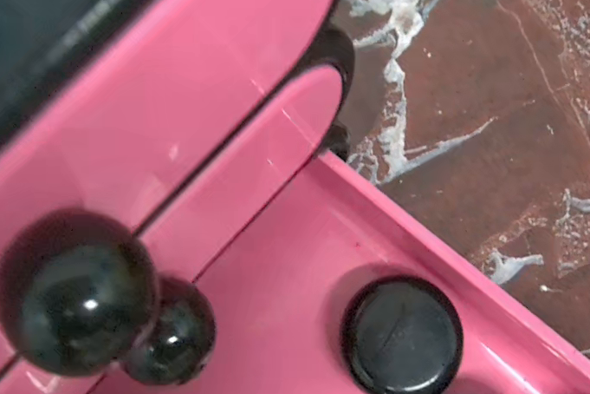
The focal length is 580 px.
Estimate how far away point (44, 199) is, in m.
0.106
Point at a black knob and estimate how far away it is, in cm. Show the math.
Position in the image: (78, 279)
Opposite edges: (19, 236), (130, 348)
Apparent size = sqrt((130 - 19)**2 + (348 - 236)**2) = 158 px
Physical size ~ 2.8 cm
Distance = focal length * physical size / apparent size = 580 * 2.8 / 158 = 10.3 cm
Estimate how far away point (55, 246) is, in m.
0.105
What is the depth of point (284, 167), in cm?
19.5
